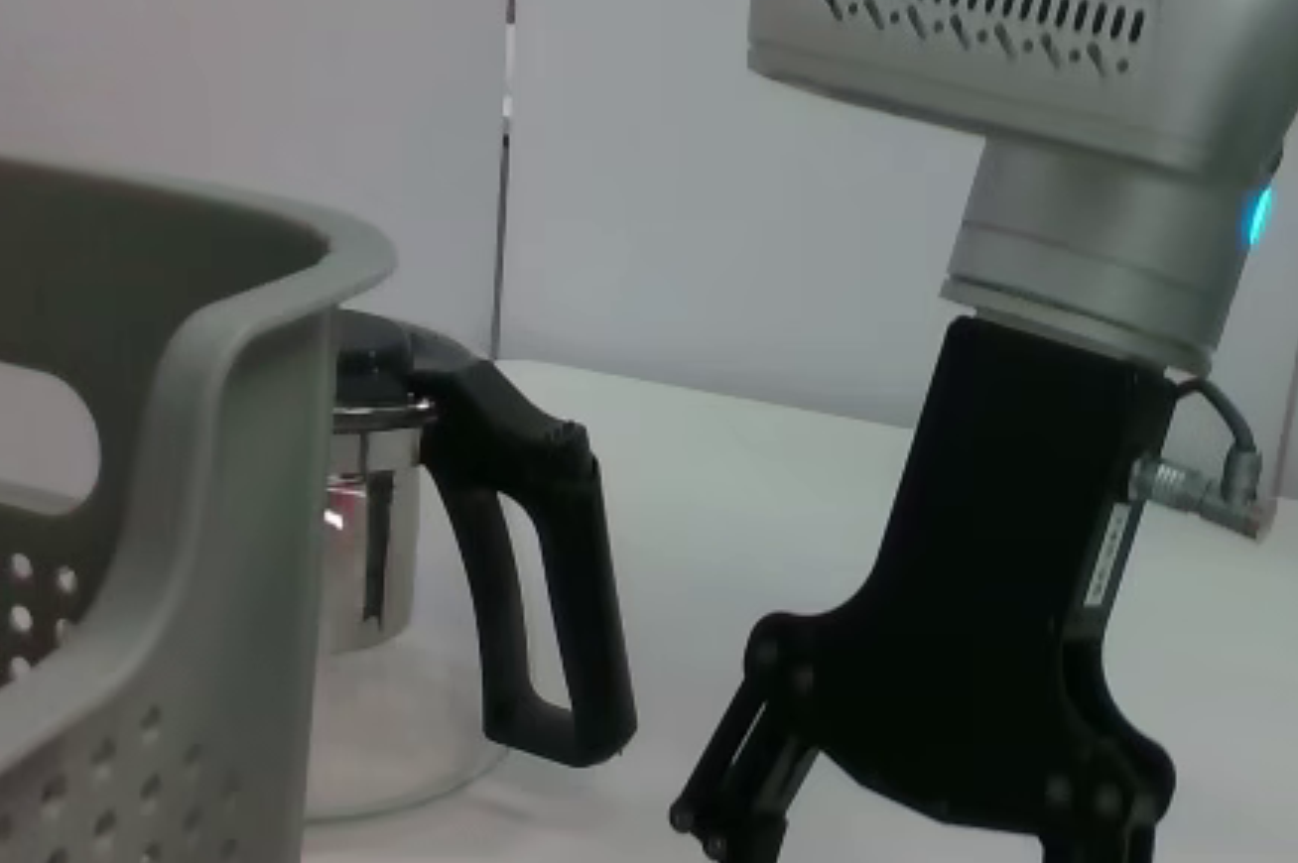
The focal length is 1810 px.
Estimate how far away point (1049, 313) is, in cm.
30.9
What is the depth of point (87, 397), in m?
0.32
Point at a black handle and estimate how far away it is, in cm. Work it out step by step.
Pixel: (492, 444)
Edge pixels: (488, 363), (579, 766)
Apparent size = √((579 - 488)² + (766 - 363)²) = 413 px
True size ≈ 11.0 cm
Distance from the camera = focal length × true size / apparent size = 1810 × 11.0 / 413 = 48.2 cm
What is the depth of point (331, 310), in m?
0.26
